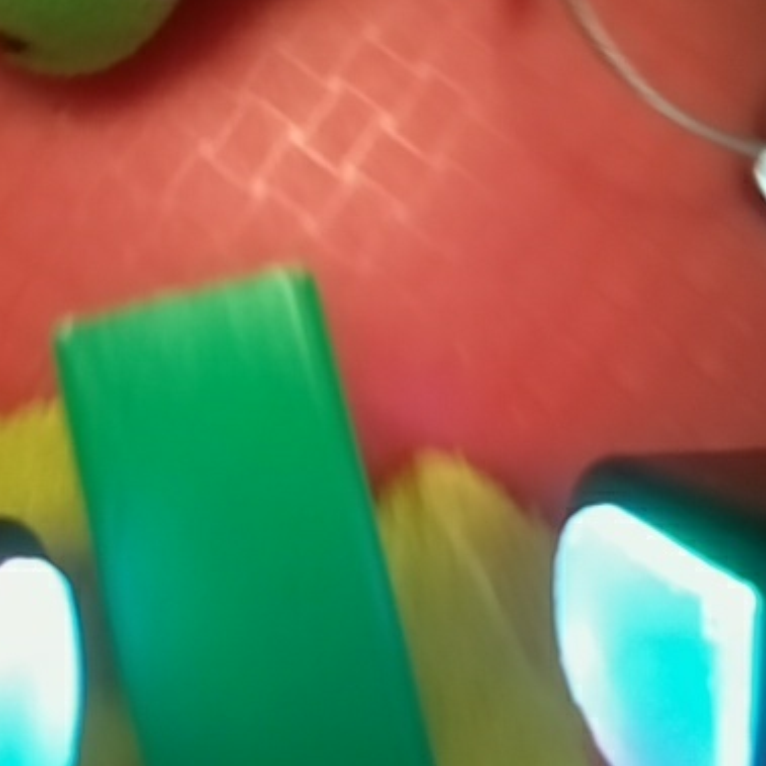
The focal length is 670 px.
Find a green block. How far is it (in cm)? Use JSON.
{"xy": [249, 607], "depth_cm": 6.5}
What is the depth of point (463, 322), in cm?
8.6
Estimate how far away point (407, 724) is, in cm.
6.5
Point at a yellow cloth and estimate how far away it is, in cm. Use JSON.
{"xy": [469, 560], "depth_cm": 8.0}
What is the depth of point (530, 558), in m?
0.080
